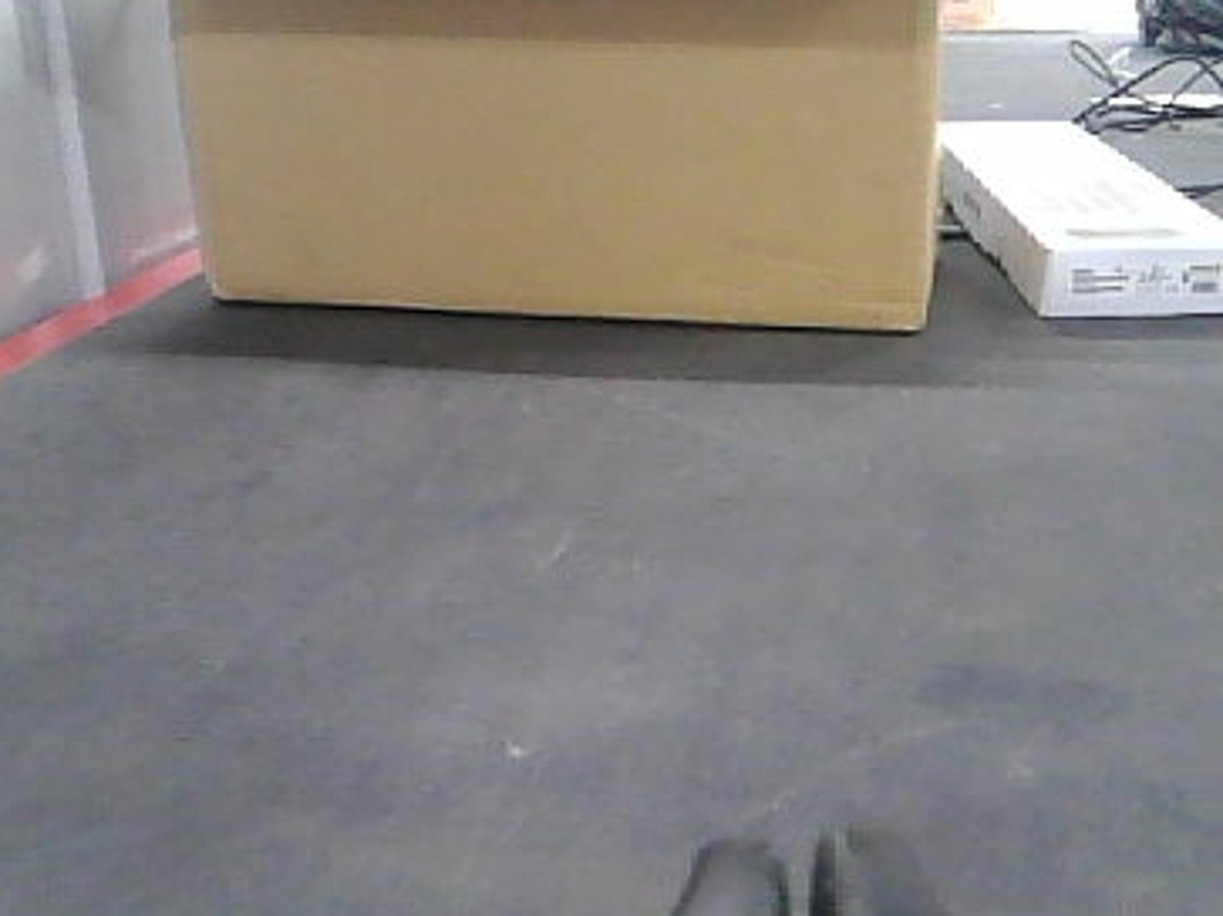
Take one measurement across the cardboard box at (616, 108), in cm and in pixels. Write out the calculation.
True size ≈ 44.9 cm
Endpoints: (184, 96), (935, 118)
Apparent size = sqrt((935 - 184)^2 + (118 - 96)^2) = 751 px
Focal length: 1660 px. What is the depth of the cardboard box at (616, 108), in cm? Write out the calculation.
Depth = focal length * true size / apparent size = 1660 * 44.9 / 751 = 99.2 cm
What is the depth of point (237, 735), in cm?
53.2
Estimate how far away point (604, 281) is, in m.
1.024
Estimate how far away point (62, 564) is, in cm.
66.4
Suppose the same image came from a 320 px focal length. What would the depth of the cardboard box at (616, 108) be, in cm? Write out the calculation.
Depth = focal length * true size / apparent size = 320 * 44.9 / 751 = 19.1 cm
